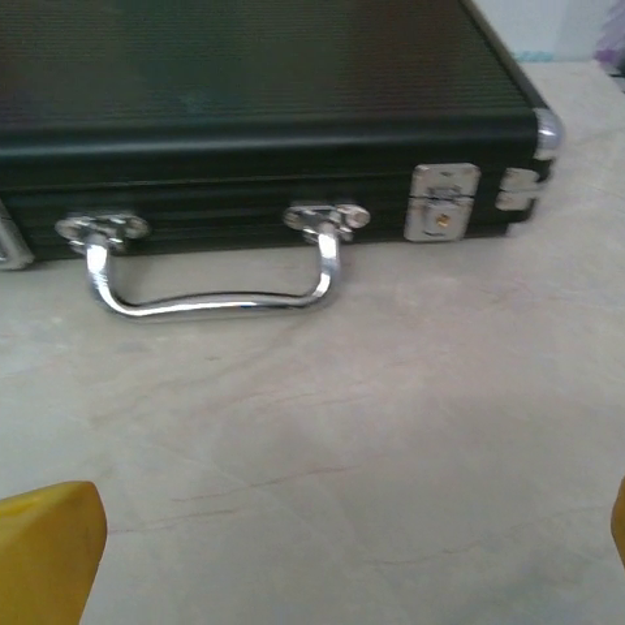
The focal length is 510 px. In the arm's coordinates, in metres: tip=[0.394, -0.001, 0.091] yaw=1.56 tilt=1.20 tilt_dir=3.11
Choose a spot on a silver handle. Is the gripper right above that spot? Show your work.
Silver handle: at (215, 304)
Where the gripper would land: (345, 611)
Error right in the image ~ -0.055 m
Error up in the image ~ 0.112 m
Image right, in the arm's axes = (cos(yaw), sin(yaw)) = (cos(1.56), sin(1.56)) = (0.011, 1.000)
Image up, in the arm's axes = (-sin(yaw), cos(yaw)) = (-1.000, 0.011)
Move = error right * image right + error up * image up = -0.055 * (0.011, 1.000) + 0.112 * (-1.000, 0.011) = (-0.113, -0.054) m
Target = tip + move = (0.394, -0.001) + (-0.113, -0.054) = (0.281, -0.055) m
Length of the move = sqrt((-0.113)**2 + (-0.054)**2) = 0.125 m
Lined up (within 0.02 m)? 0.125 >= 0.02, so no
